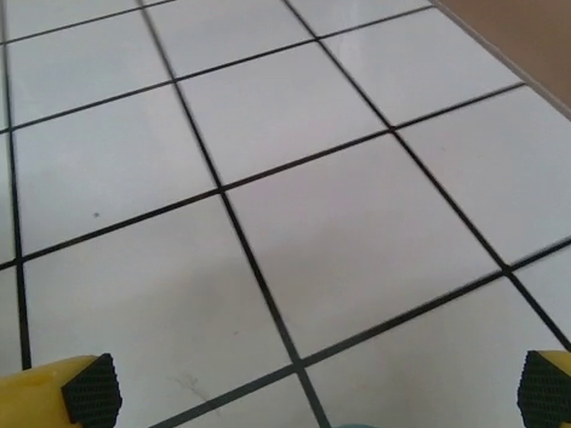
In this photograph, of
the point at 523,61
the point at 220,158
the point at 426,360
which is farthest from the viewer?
the point at 523,61

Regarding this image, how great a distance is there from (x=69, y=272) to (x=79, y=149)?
8.2 centimetres

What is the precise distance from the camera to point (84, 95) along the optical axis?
30.4 centimetres

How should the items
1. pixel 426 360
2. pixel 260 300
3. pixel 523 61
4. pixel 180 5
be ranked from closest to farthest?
pixel 426 360
pixel 260 300
pixel 523 61
pixel 180 5

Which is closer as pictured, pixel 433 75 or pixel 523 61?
pixel 433 75

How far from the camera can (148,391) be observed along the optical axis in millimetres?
188

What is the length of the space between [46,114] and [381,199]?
208 millimetres

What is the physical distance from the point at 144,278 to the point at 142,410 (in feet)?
0.19

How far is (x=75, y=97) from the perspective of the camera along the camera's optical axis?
0.30 m

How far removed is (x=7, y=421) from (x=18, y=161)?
23.6 centimetres

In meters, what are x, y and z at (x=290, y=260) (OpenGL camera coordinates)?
(0.002, -0.021, -0.219)

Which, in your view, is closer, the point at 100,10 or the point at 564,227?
the point at 564,227

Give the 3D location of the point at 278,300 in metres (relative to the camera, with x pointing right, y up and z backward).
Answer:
(-0.003, -0.037, -0.207)

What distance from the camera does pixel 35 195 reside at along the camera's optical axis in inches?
10.01

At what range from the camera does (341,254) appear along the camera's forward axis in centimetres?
21.9

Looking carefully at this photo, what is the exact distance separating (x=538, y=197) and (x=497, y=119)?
0.188ft

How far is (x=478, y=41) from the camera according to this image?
1.026ft

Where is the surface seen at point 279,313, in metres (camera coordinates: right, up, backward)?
(-0.002, -0.042, -0.203)

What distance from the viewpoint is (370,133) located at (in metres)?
0.27

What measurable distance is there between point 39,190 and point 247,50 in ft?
0.52

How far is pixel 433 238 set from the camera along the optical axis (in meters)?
0.22

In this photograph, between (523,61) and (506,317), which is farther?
(523,61)

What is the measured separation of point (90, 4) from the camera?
1.224 feet
